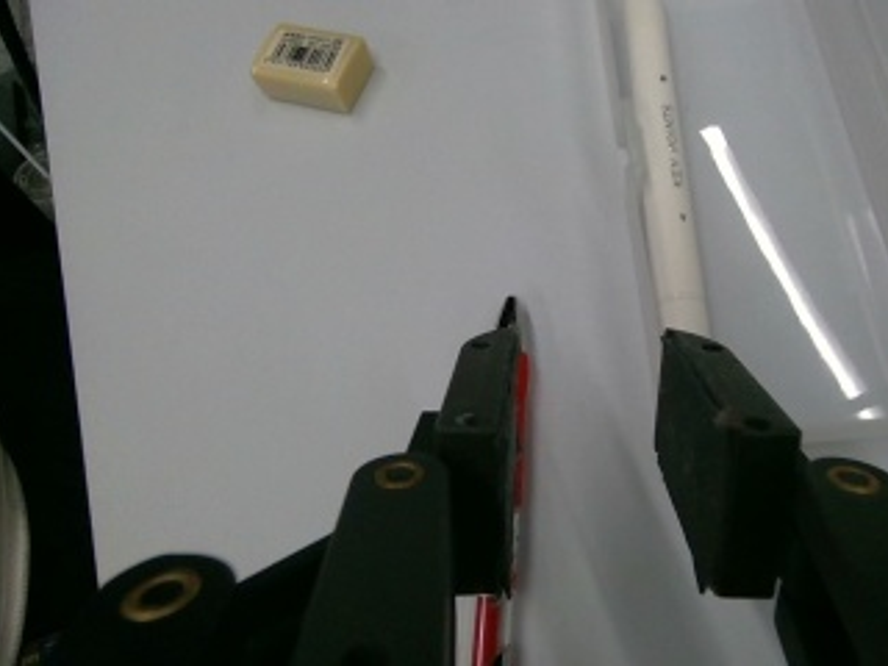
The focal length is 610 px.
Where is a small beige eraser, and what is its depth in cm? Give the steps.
Position in the image: (312, 65)
Endpoints: (257, 56), (366, 77)
Span in the image = √((366 - 257)² + (77 - 56)²) = 111 px
Physical span ≈ 3.5 cm
Depth = focal length · physical span / span in the image = 610 · 3.5 / 111 = 19.2 cm
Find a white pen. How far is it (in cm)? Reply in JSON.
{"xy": [670, 234], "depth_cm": 15.6}
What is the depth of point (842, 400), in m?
0.149
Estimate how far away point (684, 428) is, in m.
0.088
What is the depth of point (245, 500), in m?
0.155
